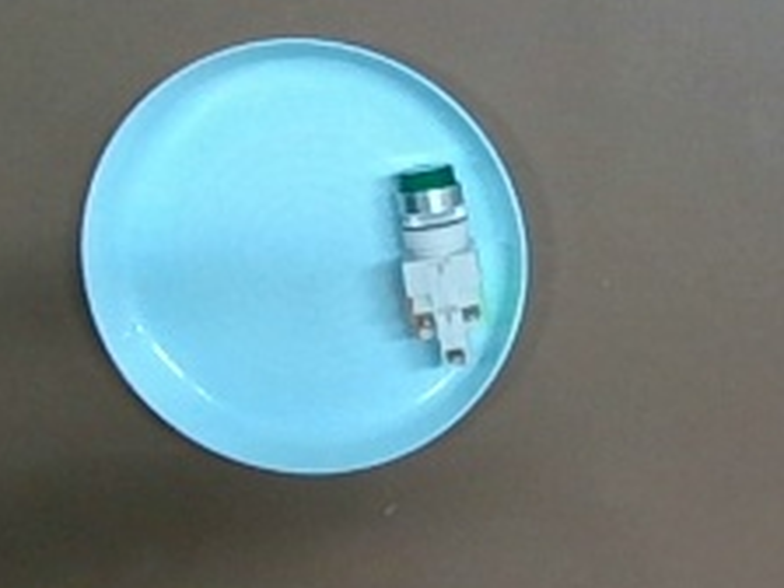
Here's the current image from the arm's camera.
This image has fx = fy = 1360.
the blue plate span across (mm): 184
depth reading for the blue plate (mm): 572
